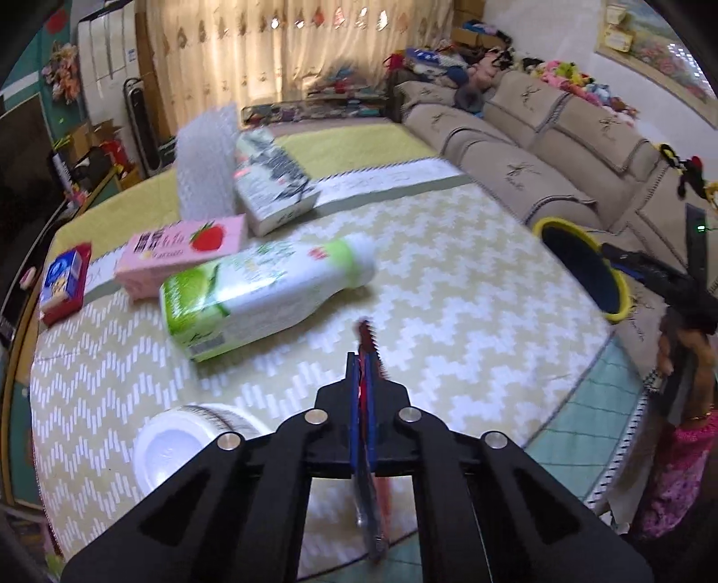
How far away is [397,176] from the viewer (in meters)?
0.333

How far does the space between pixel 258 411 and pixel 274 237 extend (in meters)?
0.159

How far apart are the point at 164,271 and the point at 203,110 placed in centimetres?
270.3

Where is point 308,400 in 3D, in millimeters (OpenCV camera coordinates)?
(-30, 65, 162)

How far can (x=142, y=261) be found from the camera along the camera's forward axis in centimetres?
17.3

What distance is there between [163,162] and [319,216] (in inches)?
94.23

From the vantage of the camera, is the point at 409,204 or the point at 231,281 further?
the point at 409,204

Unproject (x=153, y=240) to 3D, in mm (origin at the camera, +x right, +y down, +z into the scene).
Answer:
(-175, -48, 188)

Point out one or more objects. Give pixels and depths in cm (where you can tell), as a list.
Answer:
- red snack wrapper [369,345]
- black-and-white patterned box [275,188]: 23.7 cm
- small red-and-blue packet [63,281]
- tablecloth [449,305]: 21.4 cm
- white foam net sleeve [206,166]

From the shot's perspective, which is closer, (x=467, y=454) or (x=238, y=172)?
(x=467, y=454)

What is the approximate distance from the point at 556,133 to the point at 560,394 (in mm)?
1779

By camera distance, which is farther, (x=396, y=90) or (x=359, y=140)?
(x=396, y=90)

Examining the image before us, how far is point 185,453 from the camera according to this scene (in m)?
0.090

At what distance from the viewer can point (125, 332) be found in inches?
6.80

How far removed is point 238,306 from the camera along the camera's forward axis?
14.4 cm

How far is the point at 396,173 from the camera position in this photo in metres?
0.336

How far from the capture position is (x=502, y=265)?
25.0cm

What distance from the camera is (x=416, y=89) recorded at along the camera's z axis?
5.232 feet
